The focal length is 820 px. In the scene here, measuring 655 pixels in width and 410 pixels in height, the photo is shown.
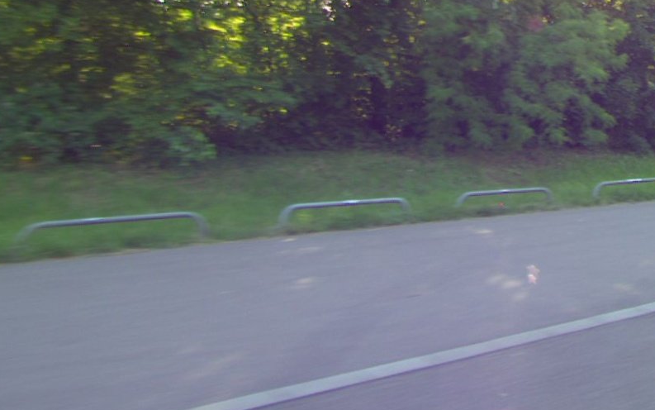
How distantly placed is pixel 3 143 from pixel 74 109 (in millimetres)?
1657

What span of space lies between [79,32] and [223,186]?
490 cm

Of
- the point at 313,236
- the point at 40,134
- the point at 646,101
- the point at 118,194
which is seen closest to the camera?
the point at 313,236

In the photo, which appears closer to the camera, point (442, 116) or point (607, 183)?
point (607, 183)

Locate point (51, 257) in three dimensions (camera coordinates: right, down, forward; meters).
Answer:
(-2.67, 0.46, 9.03)

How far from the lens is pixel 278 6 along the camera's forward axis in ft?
54.3

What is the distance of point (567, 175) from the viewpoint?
1640 cm

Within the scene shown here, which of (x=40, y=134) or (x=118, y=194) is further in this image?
(x=40, y=134)

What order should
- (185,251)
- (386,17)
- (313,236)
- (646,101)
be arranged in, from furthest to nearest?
(646,101)
(386,17)
(313,236)
(185,251)

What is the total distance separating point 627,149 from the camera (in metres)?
19.9

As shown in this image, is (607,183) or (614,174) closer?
(607,183)

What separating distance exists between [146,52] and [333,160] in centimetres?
379

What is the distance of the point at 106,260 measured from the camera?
8.84 metres

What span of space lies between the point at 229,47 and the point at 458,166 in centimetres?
493

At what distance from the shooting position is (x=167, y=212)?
36.6 feet

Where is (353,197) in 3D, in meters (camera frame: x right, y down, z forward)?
(0.41, -0.11, 12.55)

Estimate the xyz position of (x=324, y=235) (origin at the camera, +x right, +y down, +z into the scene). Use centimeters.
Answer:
(-1, 34, 991)

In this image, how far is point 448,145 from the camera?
1775 cm

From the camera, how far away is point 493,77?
17.4 meters

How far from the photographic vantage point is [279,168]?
1482 centimetres

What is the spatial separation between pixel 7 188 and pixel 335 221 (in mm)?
5077

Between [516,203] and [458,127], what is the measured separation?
6.14 meters

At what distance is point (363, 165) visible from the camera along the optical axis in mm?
15601
